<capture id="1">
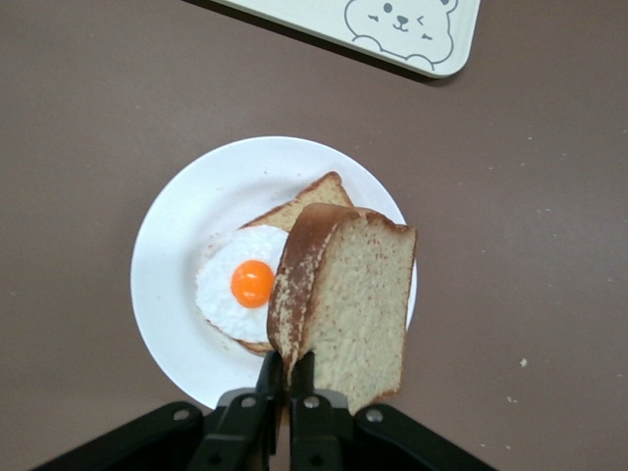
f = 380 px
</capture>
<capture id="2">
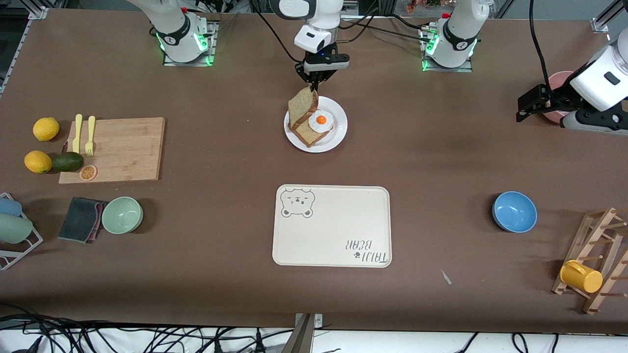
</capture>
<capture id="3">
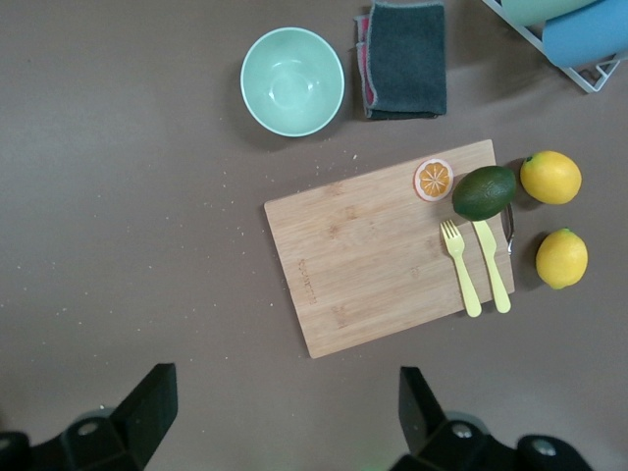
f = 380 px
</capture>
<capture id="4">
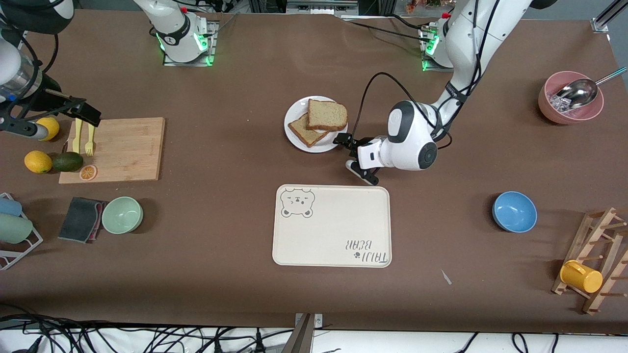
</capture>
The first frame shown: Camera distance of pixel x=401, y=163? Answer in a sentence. Pixel x=401, y=163 sits about 36.6 centimetres away.
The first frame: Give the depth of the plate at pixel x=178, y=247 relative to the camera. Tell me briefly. About 29.8 centimetres from the camera.
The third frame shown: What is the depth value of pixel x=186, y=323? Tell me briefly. Looks like 53.3 centimetres.
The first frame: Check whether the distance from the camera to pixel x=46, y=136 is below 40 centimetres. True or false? True.
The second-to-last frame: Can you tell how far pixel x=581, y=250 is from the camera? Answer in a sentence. It's roughly 53.5 centimetres from the lens.
